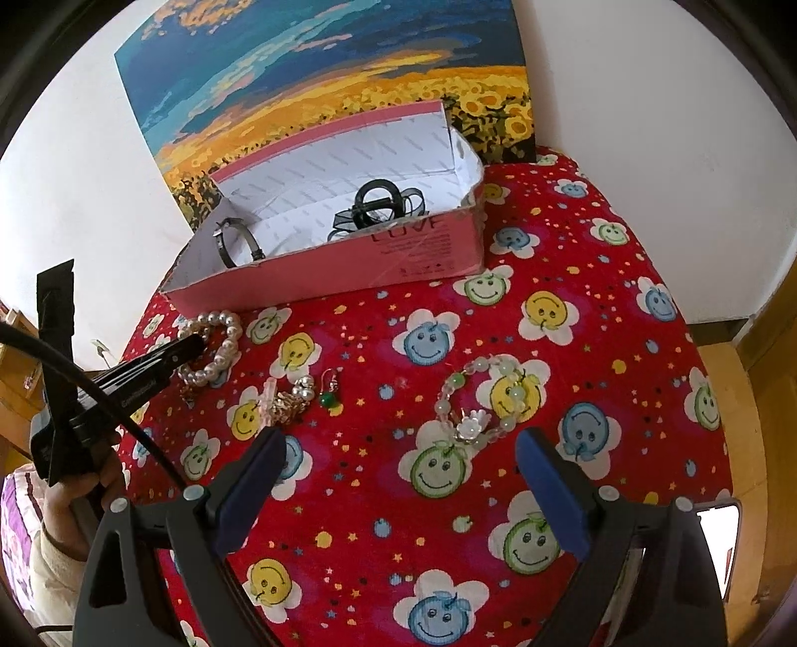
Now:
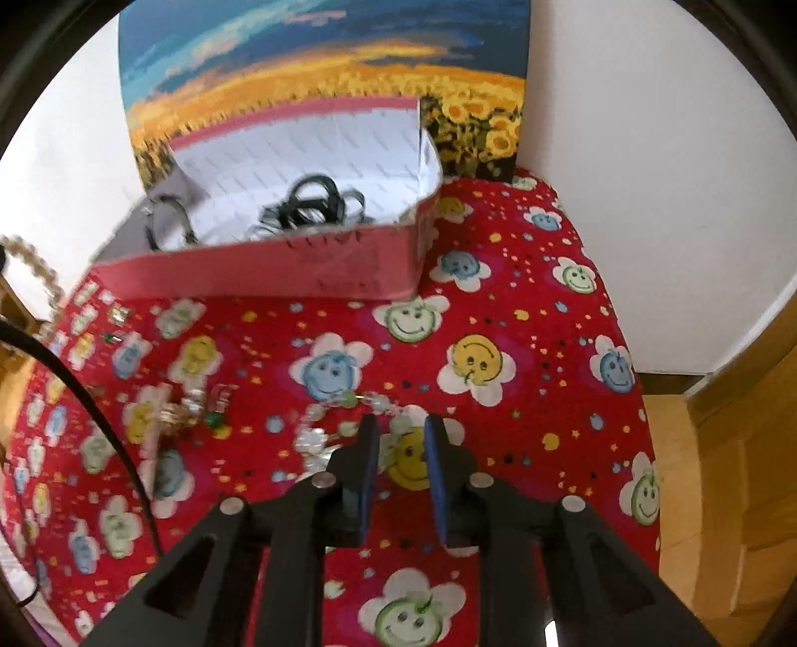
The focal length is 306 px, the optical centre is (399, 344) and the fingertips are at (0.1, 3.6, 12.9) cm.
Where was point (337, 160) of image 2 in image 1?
[378, 167]
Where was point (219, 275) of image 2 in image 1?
[305, 278]
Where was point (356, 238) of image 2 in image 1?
[430, 224]
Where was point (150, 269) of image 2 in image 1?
[232, 284]
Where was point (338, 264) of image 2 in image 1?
[417, 250]
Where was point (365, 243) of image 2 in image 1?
[438, 228]
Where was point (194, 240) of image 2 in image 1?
[262, 256]
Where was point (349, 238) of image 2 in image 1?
[424, 225]
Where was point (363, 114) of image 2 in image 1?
[394, 122]
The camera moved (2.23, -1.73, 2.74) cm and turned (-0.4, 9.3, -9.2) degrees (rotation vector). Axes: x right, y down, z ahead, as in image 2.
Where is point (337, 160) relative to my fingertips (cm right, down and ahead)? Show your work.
In image 1: (378, 167)
Lens distortion: too large to triangulate
Estimated depth ~ 25.1 cm
Right of the camera ~ -6.0 cm
Down from the camera ~ -17.8 cm
From the fingertips = (right, down, depth) - fingertips = (-6.0, -17.8, 25.1) - (0.1, 3.6, 12.9) = (-6.1, -21.4, 12.2) cm
Between the fingers? no
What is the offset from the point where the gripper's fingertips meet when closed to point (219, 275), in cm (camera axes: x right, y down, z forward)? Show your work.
In image 1: (305, 278)
Lens distortion: too large to triangulate
Estimated depth ~ 16.0 cm
Right of the camera ~ -10.9 cm
Down from the camera ~ -4.2 cm
From the fingertips = (right, down, depth) - fingertips = (-10.9, -4.2, 16.0) - (0.1, 3.6, 12.9) = (-11.0, -7.8, 3.1) cm
Between the fingers? no
